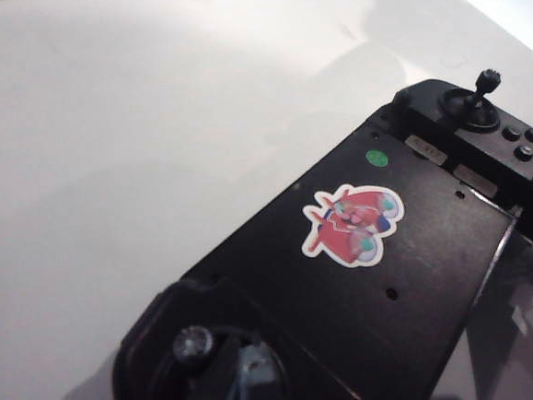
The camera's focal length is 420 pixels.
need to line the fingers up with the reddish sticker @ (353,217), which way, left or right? Right
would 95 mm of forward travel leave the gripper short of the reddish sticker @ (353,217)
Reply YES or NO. NO
